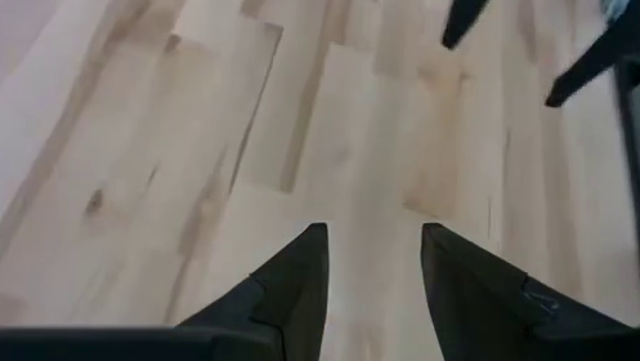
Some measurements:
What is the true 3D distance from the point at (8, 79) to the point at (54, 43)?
The Euclidean distance from the point at (8, 79) to the point at (54, 43) measures 0.043 metres.
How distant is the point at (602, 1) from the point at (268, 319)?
Going straight from the point at (268, 319) to the point at (602, 1) covers 0.622 metres.
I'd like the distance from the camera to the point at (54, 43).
The range from the camera to the point at (54, 43) is 0.326 metres.
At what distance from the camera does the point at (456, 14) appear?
The point at (456, 14) lies at roughly 0.157 metres from the camera.
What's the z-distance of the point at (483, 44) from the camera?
The distance from the camera to the point at (483, 44) is 0.425 metres.
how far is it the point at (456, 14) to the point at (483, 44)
Going straight from the point at (456, 14) to the point at (483, 44) covers 0.303 metres.
